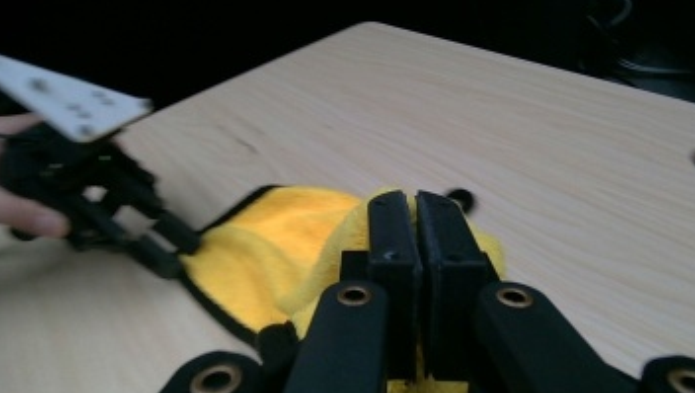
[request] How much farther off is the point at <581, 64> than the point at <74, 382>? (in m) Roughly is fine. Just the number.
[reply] 1.37
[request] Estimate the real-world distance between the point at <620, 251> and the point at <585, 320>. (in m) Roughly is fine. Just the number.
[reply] 0.07
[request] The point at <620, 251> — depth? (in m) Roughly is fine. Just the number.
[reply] 0.29
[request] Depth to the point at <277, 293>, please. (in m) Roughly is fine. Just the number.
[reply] 0.30
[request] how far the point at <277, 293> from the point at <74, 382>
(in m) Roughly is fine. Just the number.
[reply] 0.14
